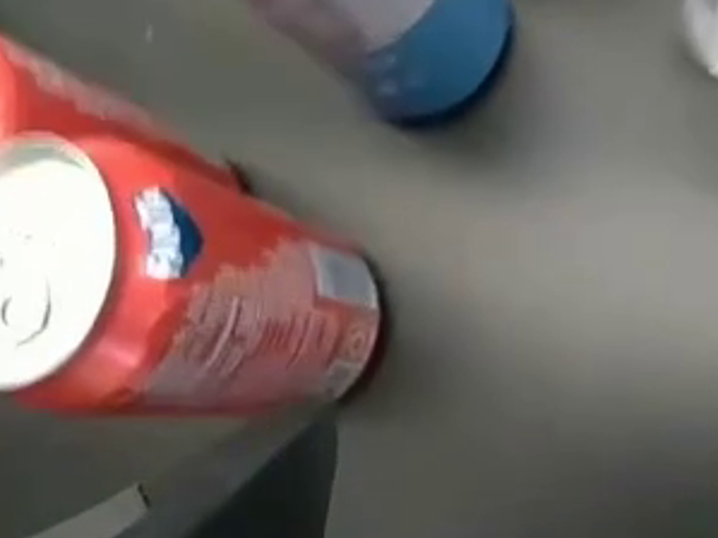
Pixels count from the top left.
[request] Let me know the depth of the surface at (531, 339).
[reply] 250 millimeters
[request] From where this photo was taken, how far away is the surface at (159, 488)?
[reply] 77 millimeters
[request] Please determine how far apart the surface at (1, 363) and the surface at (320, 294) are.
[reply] 85 millimeters
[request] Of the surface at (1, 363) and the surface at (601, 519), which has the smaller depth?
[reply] the surface at (1, 363)
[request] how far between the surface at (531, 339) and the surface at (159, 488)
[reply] 189 millimeters
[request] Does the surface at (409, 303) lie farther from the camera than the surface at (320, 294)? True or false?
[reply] true
